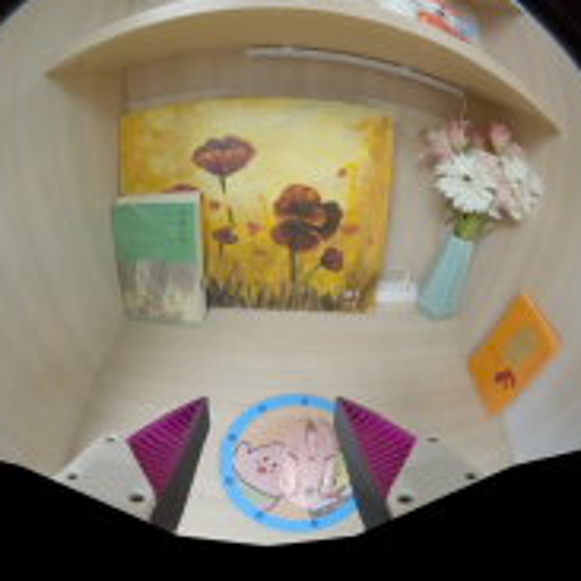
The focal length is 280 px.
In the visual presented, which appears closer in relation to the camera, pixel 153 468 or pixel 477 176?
pixel 153 468

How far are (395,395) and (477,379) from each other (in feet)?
0.622

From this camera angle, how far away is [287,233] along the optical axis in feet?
1.595

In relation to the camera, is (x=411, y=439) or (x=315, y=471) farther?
(x=315, y=471)

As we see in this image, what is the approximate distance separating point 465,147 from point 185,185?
499mm

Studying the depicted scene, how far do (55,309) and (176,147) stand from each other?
33.4 cm

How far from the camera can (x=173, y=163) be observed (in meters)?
0.424

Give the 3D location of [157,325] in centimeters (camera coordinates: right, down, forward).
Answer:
(-26.4, 6.9, 50.6)

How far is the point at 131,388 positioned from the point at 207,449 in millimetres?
170

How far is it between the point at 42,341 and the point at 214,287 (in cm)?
33.9

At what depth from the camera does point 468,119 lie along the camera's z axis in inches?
15.35

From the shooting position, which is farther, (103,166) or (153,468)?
(103,166)

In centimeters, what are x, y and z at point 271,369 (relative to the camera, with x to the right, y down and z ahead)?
(-3.0, 13.2, 44.9)

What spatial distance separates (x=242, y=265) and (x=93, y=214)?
11.45 inches

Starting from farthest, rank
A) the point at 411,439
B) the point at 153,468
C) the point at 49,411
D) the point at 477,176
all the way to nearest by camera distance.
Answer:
the point at 477,176 → the point at 49,411 → the point at 411,439 → the point at 153,468

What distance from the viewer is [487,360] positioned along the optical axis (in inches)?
16.09

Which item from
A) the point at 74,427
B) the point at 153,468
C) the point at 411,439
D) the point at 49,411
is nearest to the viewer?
the point at 153,468

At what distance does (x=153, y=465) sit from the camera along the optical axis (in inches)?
3.08

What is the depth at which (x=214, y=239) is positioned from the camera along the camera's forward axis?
1.604 feet

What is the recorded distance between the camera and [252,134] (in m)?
0.407

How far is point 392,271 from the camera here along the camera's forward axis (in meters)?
0.618

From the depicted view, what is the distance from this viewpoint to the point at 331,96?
40.9cm

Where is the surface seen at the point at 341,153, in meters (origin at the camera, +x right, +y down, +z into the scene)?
(0.089, -0.228, 0.422)
